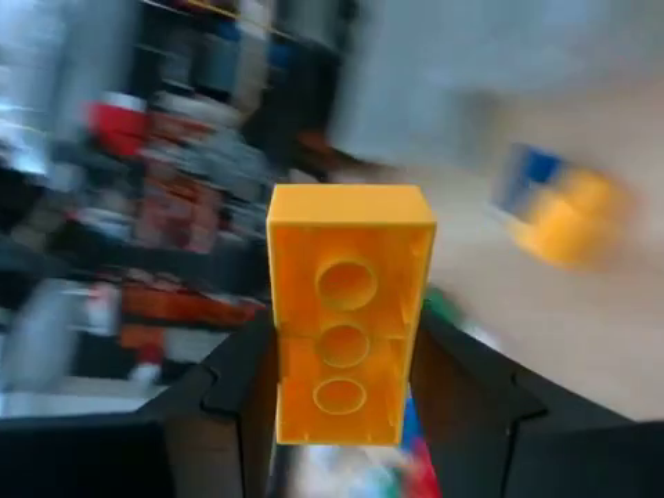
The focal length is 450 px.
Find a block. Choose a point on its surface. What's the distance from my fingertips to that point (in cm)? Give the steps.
Where the fingertips would meet: at (344, 328), depth ~ 10.9 cm
Block: at (349, 230), depth ~ 8.6 cm
Ahead = object depth - fingertip depth = 8.6 - 10.9 = -2.3 cm
Right of the fingertips ~ -0.1 cm
Down from the fingertips ~ -2.3 cm
Distance = sqrt(ahead**2 + right**2 + down**2) = sqrt((-2.3)**2 + (-0.1)**2 + (-2.3)**2) = 3.3 cm
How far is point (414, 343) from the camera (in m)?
0.093
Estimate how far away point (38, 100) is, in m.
3.555
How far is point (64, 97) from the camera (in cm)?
359.3
